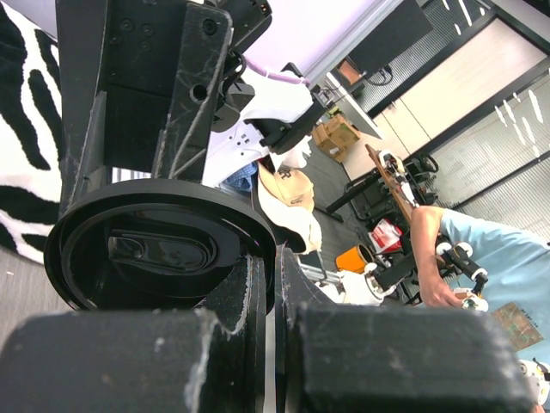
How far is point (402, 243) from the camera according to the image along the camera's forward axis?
3687 mm

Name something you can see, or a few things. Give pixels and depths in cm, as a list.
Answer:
- round black lid [163,250]: 14.3 cm

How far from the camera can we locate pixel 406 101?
170.41 inches

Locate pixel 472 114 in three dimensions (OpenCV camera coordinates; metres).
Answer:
(2.304, -1.096, 3.923)

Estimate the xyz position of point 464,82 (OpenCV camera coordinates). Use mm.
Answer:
(2265, -1514, 4013)

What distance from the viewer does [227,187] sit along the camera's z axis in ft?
3.284

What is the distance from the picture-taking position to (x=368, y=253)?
10.263 feet

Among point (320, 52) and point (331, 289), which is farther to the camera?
point (331, 289)

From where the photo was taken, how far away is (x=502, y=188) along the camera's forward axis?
3740mm

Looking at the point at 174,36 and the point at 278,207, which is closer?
the point at 174,36

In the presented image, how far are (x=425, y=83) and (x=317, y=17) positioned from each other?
160.68 inches

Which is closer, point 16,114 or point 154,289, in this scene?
point 154,289

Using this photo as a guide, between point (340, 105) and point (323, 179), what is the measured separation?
118.93 inches

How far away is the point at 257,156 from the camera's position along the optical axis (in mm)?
575

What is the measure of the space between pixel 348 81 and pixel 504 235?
0.612 meters

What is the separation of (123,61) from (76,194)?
67 mm

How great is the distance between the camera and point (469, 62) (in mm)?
4012

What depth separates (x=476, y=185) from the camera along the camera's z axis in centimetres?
386.8
